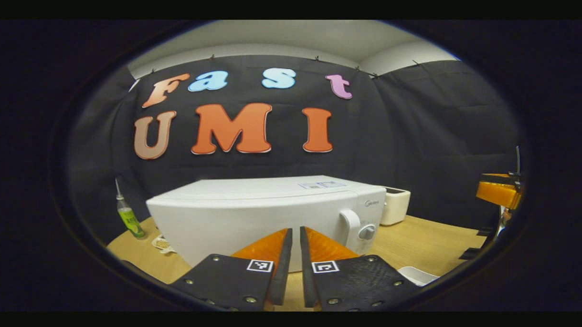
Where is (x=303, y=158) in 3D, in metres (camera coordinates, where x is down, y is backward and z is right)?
(-0.026, -0.696, 0.057)

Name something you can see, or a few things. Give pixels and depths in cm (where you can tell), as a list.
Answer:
- green bottle [128, 219]
- white microwave [253, 213]: 18.5 cm

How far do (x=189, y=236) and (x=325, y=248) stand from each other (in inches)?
7.65

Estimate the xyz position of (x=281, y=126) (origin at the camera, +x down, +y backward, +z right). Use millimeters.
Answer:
(-192, -676, -41)

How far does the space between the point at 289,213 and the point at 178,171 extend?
2.163 feet

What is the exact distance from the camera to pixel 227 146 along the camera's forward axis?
0.64 metres

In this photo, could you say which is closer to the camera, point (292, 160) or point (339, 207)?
point (339, 207)

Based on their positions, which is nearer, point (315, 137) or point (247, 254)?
point (247, 254)

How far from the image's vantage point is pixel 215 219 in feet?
0.57

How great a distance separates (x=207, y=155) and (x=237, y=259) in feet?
2.15

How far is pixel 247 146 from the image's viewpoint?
0.66 meters

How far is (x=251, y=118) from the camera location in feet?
2.15

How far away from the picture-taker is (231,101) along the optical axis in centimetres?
64.7

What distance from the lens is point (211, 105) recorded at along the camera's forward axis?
62.2cm

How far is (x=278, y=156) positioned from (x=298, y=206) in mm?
490

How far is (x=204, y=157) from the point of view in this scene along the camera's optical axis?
0.62 m

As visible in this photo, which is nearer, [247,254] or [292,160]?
[247,254]

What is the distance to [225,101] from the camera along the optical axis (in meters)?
0.64
